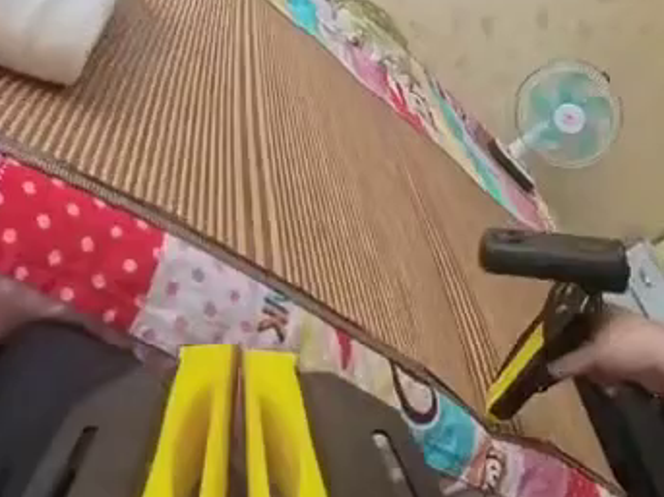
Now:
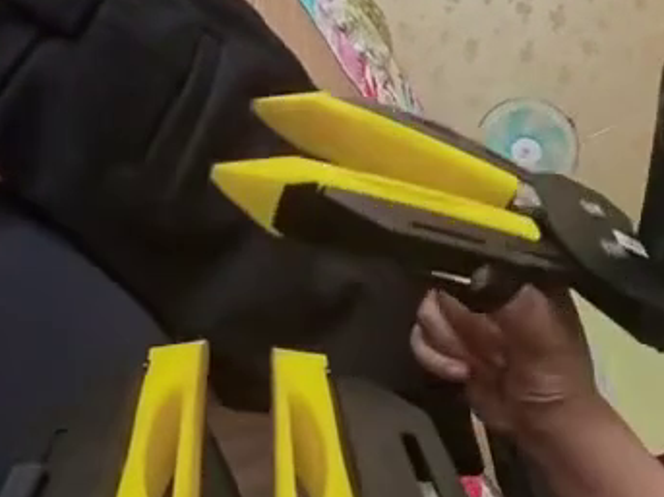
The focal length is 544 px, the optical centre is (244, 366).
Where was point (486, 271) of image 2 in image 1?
moved
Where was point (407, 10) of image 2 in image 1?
[413, 6]
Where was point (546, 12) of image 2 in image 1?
out of view
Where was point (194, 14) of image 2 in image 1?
moved
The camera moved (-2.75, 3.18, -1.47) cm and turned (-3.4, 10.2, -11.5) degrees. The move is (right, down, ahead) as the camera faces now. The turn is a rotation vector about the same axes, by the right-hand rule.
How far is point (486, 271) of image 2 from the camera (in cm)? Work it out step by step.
In image 1: it moved, so can't triangulate
Depth by eye ≈ 17.1 cm
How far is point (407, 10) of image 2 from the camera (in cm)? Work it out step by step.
In image 1: (413, 6)
Lens distortion: too large to triangulate
Depth by eye ≈ 165.4 cm
